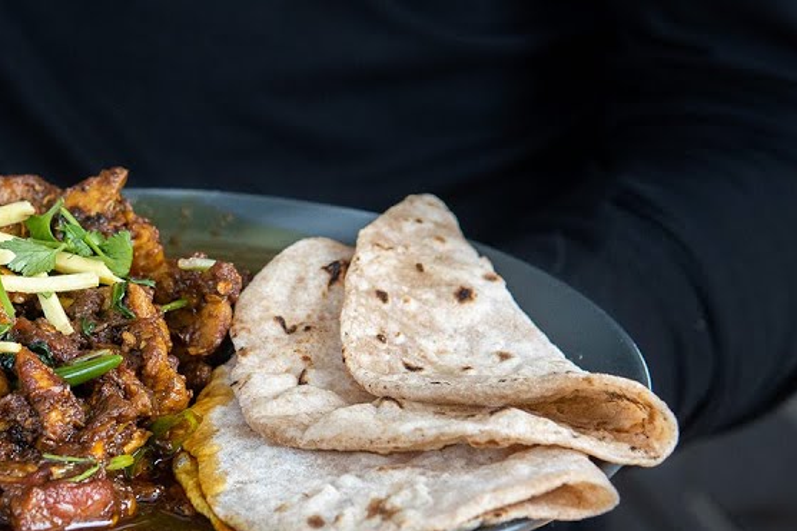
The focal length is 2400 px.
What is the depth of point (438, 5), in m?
0.946
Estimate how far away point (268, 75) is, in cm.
93.1
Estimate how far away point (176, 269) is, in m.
0.764
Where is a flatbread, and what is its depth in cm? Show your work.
Pixel: (369, 485)
Edge pixels: (179, 471), (618, 497)
Apparent size = √((618 - 179)² + (497 - 471)²) = 440 px
Physical size ≈ 12.0 cm
Depth = focal length × physical size / apparent size = 2400 × 12.0 / 440 = 65.5 cm
